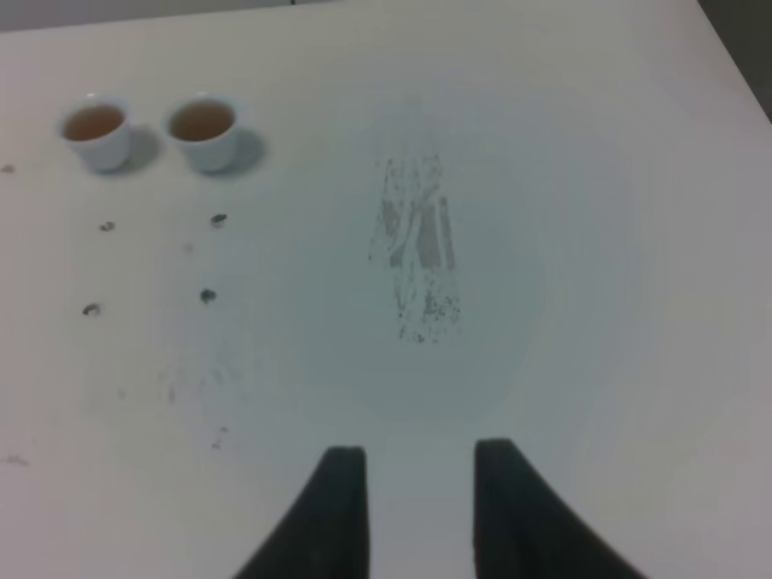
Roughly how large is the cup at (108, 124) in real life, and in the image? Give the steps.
Actual size: about 4.7 cm
Edges: (77, 152), (127, 108)
Size in the image = sqrt((127 - 77)^2 + (152 - 108)^2) = 67 px
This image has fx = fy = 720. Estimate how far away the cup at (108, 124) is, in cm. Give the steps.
Distance = focal length * actual size / size in the image = 720 * 4.7 / 67 = 50.5 cm
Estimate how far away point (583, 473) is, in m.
0.373
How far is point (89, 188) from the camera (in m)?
0.532
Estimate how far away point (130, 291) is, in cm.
46.7
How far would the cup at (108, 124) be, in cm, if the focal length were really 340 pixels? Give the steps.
Distance = focal length * actual size / size in the image = 340 * 4.7 / 67 = 23.9 cm
